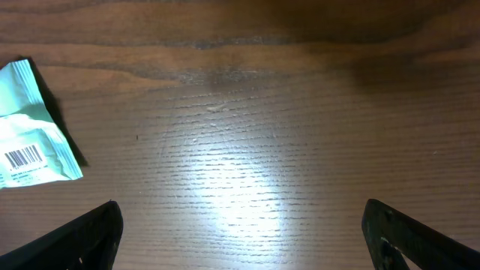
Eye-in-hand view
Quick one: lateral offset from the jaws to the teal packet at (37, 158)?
14.0 centimeters to the left
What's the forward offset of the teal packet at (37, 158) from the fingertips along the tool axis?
7.3 centimeters
